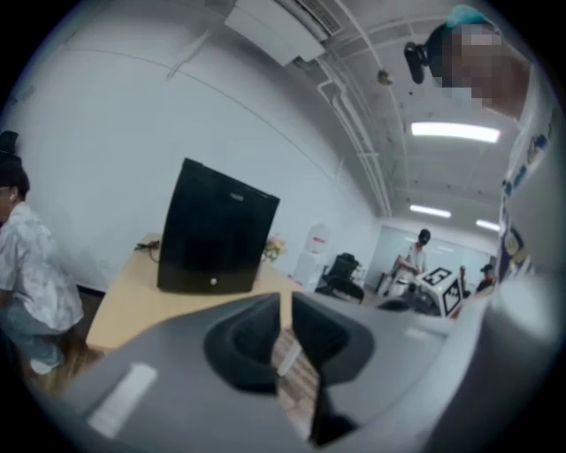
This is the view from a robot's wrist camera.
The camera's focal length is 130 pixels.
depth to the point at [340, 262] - 2756 mm.
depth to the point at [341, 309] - 69 mm.
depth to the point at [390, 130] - 2081 mm.
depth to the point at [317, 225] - 2036 mm.
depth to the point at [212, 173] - 403 mm.
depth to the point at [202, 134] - 901 mm.
